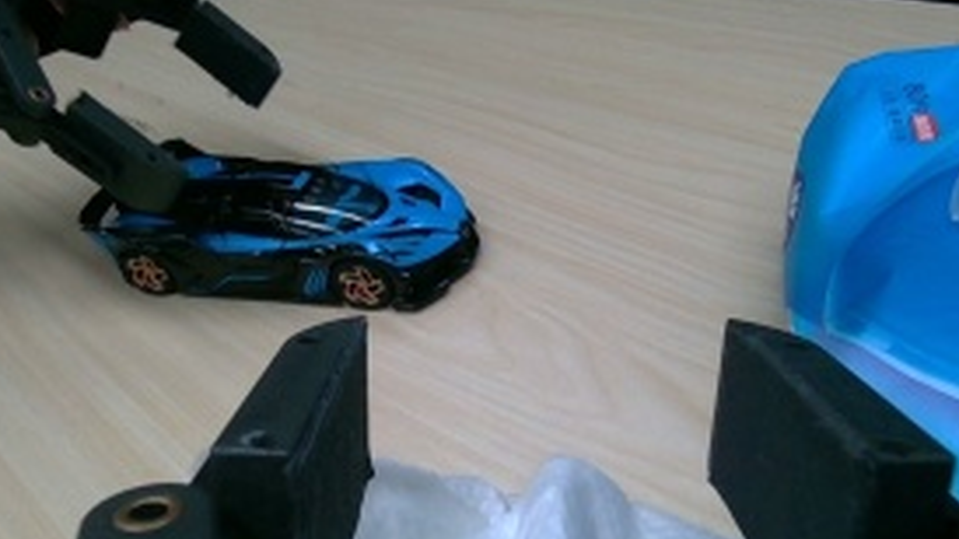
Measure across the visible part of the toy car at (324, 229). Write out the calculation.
True span ~ 15.5 cm
Endpoints: (82, 211), (476, 241)
Span in pixels = sqrt((476 - 82)**2 + (241 - 211)**2) = 395 px
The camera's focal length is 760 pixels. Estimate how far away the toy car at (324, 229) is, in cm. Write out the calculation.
Distance = focal length * true span / span in pixels = 760 * 15.5 / 395 = 29.8 cm
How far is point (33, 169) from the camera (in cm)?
41.0
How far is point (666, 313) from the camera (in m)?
0.255
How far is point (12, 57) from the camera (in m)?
0.230
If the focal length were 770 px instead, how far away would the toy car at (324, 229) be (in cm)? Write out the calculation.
Distance = focal length * true span / span in pixels = 770 * 15.5 / 395 = 30.2 cm
